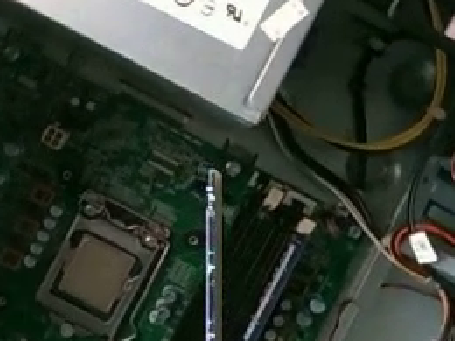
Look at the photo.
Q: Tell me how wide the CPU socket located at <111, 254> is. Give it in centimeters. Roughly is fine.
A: about 5 centimeters
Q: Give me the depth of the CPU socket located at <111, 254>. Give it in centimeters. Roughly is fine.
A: about 36 centimeters
